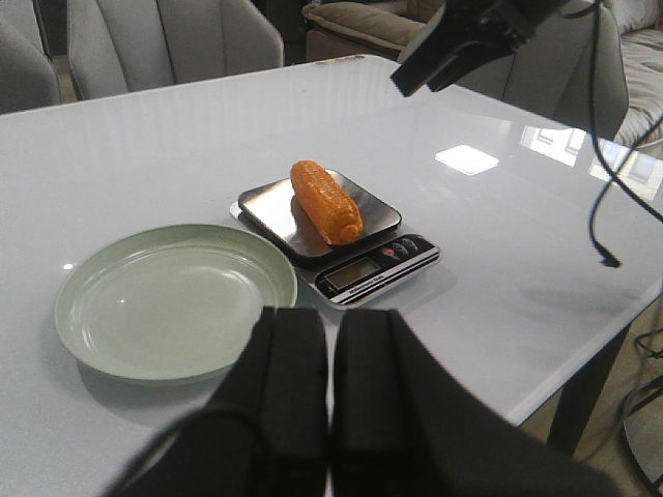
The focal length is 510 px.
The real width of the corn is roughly 4.3 centimeters.
